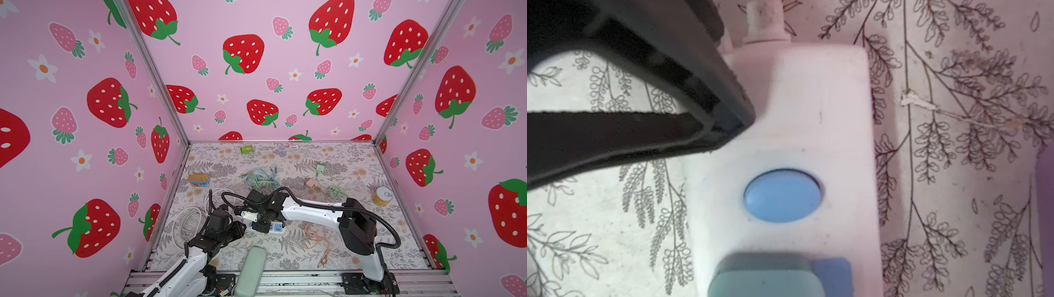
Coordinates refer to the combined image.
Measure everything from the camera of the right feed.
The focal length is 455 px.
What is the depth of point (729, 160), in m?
0.115
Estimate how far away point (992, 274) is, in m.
0.153
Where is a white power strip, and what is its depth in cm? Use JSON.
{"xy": [796, 110], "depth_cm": 11.5}
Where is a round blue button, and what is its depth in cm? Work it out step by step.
Pixel: (783, 195)
Opposite edges: (743, 195), (822, 195)
Span in the image = 822 - 743 = 79 px
Real span ≈ 2.0 cm
Distance = focal length * real span / span in the image = 455 * 2.0 / 79 = 11.5 cm
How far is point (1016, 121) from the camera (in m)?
0.148
